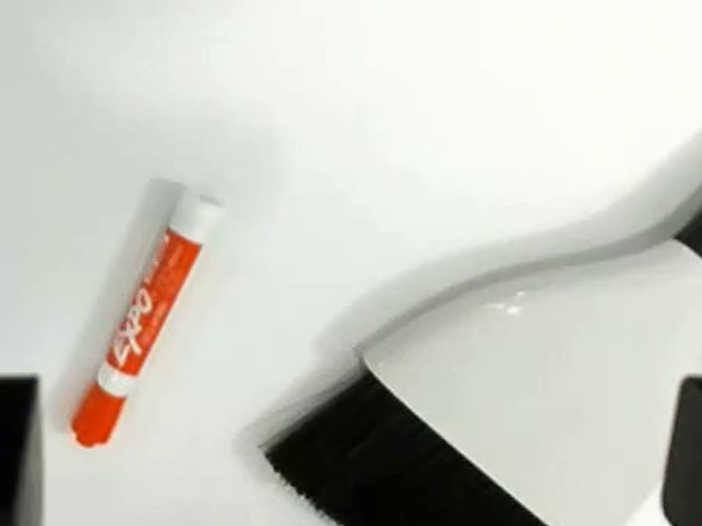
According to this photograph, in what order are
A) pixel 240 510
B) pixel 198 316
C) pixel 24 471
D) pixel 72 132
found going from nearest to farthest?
pixel 24 471
pixel 72 132
pixel 198 316
pixel 240 510

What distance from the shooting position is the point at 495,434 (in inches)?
20.41

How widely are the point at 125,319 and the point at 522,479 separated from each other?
0.19 meters

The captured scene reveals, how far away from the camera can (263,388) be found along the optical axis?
51.2 centimetres

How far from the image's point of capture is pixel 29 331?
0.48 meters

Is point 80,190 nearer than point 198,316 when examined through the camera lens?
Yes

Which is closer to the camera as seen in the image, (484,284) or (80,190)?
(80,190)

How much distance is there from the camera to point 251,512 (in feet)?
1.75

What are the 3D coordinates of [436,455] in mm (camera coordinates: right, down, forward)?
(35, 84, 518)

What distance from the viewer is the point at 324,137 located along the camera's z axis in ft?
1.57

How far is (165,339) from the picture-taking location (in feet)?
1.61

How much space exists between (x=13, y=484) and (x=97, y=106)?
1.131 feet

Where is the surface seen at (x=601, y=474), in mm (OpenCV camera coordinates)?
(107, 93, 537)

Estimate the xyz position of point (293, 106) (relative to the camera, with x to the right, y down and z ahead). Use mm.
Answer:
(-24, -63, 472)

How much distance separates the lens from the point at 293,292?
499mm

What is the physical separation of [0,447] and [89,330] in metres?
0.36

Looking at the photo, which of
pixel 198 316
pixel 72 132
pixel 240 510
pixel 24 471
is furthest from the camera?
pixel 240 510

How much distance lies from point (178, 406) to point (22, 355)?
72 millimetres

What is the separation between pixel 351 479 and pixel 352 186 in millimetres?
128

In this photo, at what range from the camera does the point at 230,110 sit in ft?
1.53

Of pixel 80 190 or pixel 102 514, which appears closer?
pixel 80 190

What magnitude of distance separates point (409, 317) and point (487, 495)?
8.8 centimetres

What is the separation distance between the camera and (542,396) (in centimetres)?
51.8
